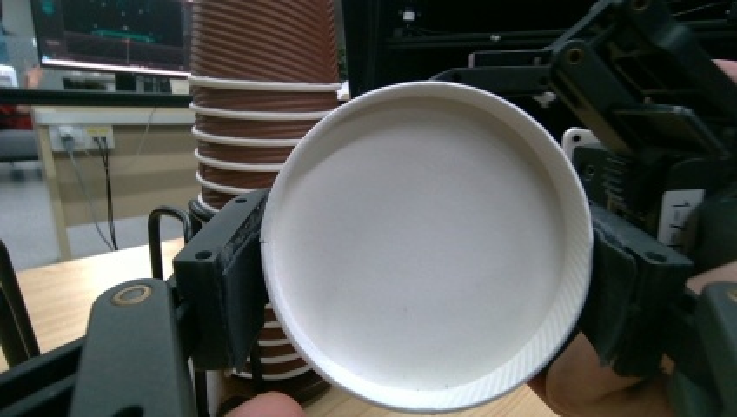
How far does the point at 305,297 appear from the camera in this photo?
8.5cm

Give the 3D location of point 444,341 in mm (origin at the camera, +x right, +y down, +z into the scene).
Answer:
(17, 30, 85)

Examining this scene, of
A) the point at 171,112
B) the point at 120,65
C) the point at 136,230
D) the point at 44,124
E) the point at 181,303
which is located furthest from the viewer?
the point at 136,230

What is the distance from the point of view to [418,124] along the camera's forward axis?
0.09 metres

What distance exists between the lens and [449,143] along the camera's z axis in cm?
8.6

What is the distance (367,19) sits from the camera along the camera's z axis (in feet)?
4.88

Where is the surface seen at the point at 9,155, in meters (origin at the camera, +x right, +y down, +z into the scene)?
(-2.615, -0.389, 2.729)

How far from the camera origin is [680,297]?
6.8cm

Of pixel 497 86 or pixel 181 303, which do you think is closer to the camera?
pixel 181 303

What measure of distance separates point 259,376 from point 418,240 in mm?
203

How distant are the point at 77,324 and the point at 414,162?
1.189 feet

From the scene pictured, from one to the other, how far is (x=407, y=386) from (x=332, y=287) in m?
0.03

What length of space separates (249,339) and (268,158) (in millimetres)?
132

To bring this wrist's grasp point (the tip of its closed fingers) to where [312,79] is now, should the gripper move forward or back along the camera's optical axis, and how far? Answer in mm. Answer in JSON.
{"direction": "forward", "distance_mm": 90}

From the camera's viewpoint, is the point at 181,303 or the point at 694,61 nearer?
the point at 181,303

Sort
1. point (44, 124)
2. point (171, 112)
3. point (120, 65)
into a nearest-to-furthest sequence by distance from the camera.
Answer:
point (44, 124)
point (171, 112)
point (120, 65)

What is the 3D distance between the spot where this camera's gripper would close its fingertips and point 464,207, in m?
0.03

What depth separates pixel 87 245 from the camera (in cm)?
141.4

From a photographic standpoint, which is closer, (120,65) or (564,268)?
(564,268)

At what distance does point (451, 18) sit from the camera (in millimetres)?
1309

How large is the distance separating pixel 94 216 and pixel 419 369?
158.7 centimetres

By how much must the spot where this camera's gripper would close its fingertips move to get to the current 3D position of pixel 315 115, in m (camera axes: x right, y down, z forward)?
(-0.039, -0.059, 0.094)

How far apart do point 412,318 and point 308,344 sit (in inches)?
0.94

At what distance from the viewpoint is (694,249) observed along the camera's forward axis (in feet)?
0.41

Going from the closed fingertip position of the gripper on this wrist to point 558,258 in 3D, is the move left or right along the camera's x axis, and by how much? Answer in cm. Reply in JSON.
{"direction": "right", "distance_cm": 3.3}

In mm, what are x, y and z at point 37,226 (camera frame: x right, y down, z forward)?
(-1840, 99, 2077)

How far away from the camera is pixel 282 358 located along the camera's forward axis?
24.5 centimetres
